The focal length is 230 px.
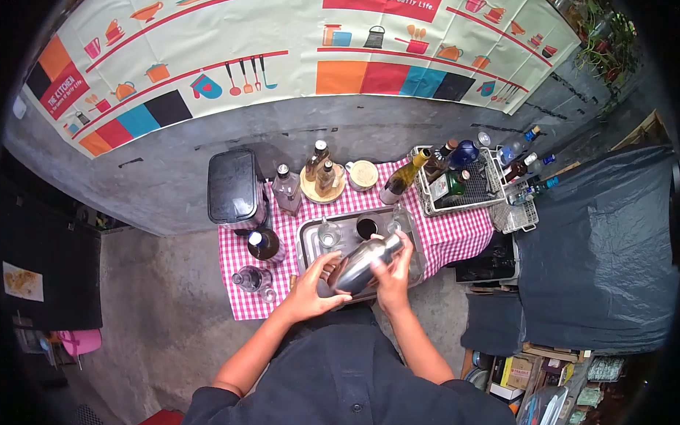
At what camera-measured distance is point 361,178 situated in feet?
2.55

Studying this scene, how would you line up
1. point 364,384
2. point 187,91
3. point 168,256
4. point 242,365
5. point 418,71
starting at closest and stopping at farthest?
point 364,384 → point 242,365 → point 187,91 → point 418,71 → point 168,256

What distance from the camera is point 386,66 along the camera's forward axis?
42.2 cm

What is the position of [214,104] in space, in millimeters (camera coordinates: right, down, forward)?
(-293, -252, 420)

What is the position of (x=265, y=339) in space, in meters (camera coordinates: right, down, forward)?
(-0.137, 0.231, 0.349)

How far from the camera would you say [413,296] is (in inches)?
55.04

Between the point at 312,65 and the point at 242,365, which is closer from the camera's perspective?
the point at 242,365

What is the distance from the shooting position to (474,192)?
843 mm

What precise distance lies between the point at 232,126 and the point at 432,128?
0.64 meters

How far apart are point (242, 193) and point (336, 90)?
0.34 meters

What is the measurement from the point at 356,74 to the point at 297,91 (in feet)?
0.47

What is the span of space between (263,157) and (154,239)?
139.3 cm

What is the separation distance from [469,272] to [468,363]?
0.86 meters

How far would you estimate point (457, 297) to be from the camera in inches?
57.34

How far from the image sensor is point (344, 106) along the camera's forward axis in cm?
54.8

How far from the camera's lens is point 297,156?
2.452 feet

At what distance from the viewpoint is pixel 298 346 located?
0.36 m

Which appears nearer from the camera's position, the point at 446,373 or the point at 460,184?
the point at 446,373

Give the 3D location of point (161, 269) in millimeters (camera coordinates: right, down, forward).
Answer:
(-1358, 430, 1280)

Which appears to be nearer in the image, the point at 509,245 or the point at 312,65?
the point at 312,65

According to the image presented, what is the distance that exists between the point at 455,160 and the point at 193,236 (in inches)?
64.25

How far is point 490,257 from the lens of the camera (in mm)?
1037

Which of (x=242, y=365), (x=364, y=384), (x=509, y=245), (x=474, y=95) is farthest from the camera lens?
(x=509, y=245)
